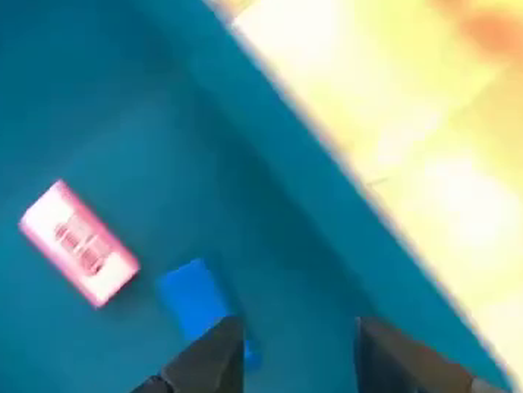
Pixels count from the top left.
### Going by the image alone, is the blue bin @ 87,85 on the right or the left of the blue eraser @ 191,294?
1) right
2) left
2

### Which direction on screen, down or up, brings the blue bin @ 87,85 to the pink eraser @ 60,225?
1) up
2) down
2

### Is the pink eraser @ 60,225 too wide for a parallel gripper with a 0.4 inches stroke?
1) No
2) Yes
2

